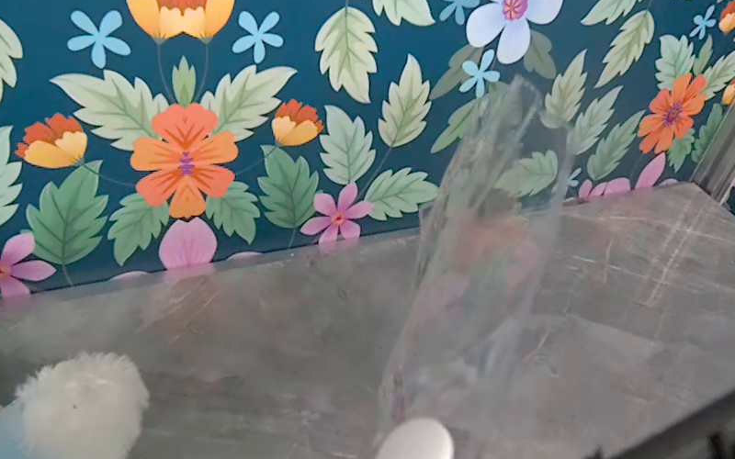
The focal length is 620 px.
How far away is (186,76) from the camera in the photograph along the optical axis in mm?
398

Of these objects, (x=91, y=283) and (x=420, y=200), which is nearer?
(x=91, y=283)

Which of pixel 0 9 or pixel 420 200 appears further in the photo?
pixel 420 200

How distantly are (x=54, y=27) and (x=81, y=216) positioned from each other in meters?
0.121

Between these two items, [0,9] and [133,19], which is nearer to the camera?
[0,9]

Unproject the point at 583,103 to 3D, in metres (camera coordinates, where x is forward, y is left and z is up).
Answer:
(0.566, -0.202, 0.110)

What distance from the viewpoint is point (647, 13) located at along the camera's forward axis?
1.757ft

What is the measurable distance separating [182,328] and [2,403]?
0.351 feet

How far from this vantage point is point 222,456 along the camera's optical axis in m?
0.355

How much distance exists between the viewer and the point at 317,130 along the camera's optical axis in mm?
462

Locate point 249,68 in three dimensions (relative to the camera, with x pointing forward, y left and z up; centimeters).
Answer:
(41.2, 7.8, 10.0)

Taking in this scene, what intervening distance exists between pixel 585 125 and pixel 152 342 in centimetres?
42.6

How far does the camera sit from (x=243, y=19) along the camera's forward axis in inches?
15.39

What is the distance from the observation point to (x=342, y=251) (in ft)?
1.649

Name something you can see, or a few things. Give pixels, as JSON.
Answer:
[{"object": "ruler set pouch", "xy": [480, 244]}]

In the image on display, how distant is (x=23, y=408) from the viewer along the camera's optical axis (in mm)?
232

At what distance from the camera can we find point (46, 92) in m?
0.369

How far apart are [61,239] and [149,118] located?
0.100 metres
